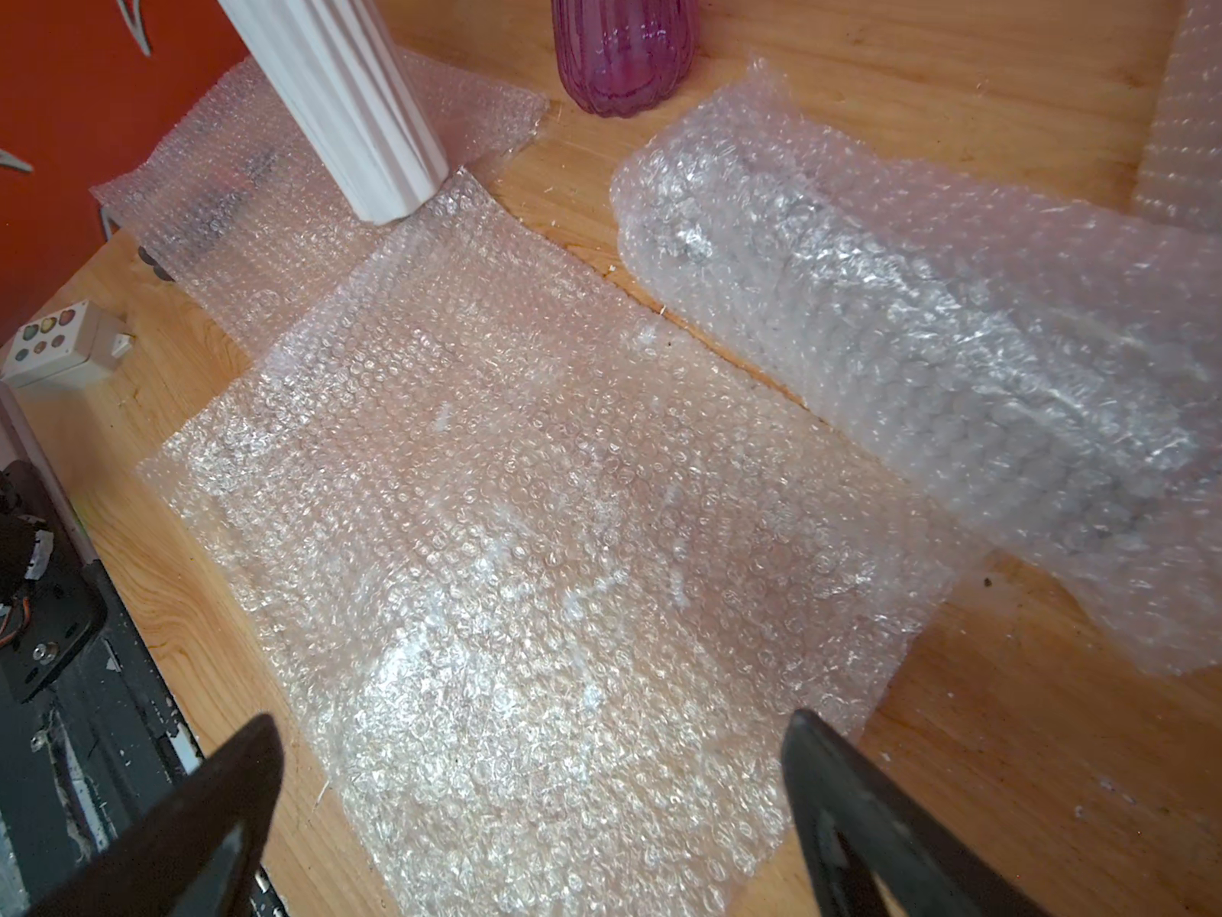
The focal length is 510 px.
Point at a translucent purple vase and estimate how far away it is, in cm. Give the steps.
Location: (623, 43)
Opposite edges: (557, 58), (692, 58)
Size in the image = 692 - 557 = 135 px
Physical size ~ 10.2 cm
Distance from the camera = focal length * physical size / size in the image = 510 * 10.2 / 135 = 38.5 cm
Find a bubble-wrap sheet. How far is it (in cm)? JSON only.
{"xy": [1036, 345], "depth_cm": 16.5}
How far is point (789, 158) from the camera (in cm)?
21.4
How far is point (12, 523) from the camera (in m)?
0.37
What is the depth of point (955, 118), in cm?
32.1
